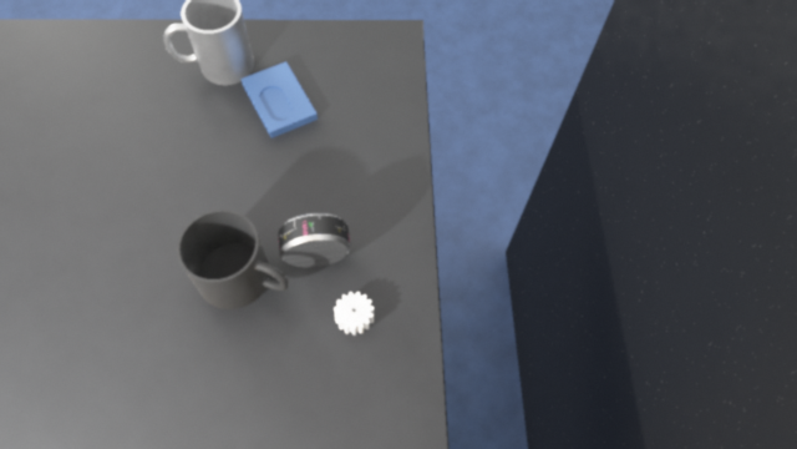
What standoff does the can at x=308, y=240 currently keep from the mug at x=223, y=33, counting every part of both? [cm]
27.7
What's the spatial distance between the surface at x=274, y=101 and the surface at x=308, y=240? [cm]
27.0
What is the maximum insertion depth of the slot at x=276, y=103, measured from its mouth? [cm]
0.4
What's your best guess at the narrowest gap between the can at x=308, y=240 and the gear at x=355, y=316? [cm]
4.6
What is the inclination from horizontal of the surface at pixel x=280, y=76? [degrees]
0
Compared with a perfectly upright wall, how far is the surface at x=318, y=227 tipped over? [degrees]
79
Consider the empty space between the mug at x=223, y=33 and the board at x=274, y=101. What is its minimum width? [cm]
0.7
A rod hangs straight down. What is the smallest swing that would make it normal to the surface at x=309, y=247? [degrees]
89
